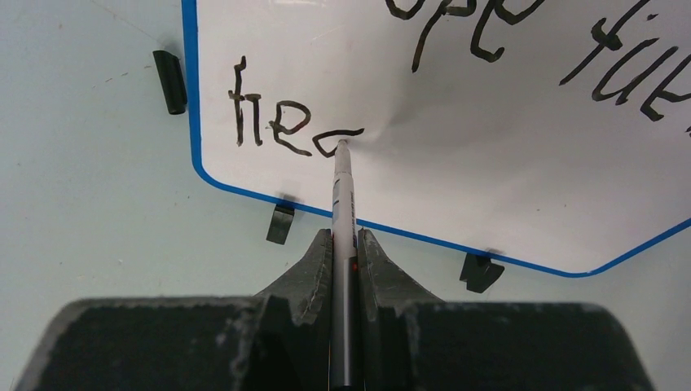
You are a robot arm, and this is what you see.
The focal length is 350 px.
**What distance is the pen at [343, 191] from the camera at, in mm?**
156 mm

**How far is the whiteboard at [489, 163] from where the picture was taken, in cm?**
19.3 cm

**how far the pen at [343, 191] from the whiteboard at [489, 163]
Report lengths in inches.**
3.5 in

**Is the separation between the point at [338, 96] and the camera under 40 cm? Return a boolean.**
true

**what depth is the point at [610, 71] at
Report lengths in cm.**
14.7 cm

